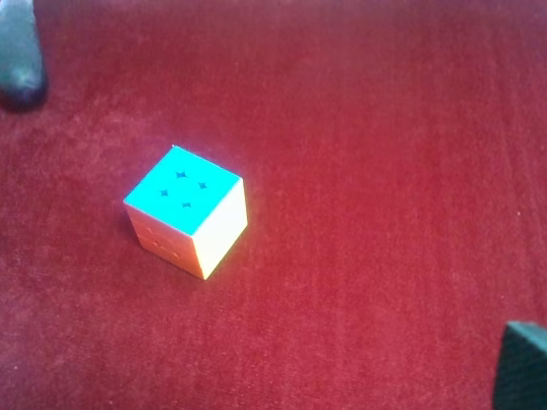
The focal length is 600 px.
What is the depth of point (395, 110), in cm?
50.4
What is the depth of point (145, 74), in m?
0.53
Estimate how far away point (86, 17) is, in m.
0.57
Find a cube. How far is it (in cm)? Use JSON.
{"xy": [186, 208], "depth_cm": 38.0}
